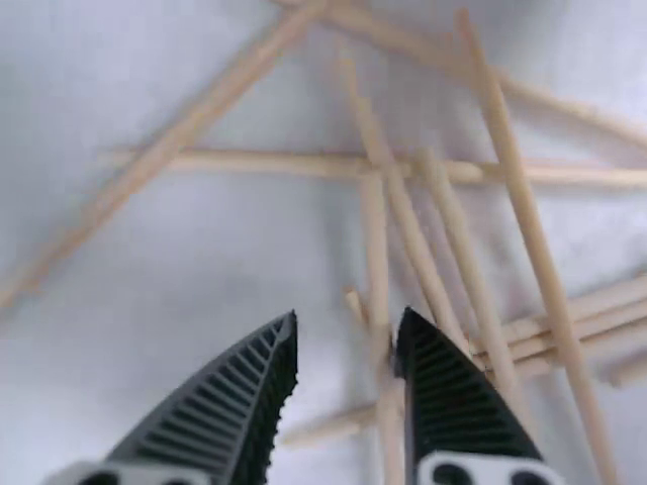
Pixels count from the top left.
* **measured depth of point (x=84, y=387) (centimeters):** 15.4
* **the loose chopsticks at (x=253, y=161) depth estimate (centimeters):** 13.6
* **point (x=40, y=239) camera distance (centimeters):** 14.6
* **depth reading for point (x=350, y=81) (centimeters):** 12.9
